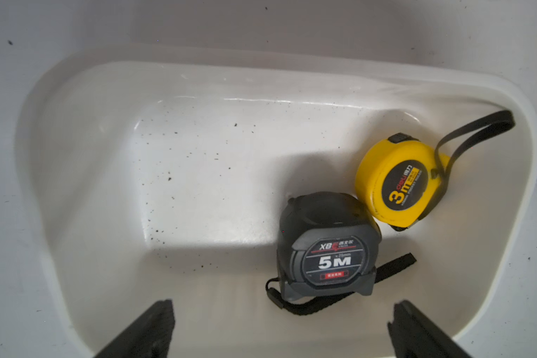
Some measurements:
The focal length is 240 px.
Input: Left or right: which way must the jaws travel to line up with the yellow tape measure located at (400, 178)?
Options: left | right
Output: right
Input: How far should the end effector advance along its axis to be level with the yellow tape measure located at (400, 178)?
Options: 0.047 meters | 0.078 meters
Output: 0.078 meters
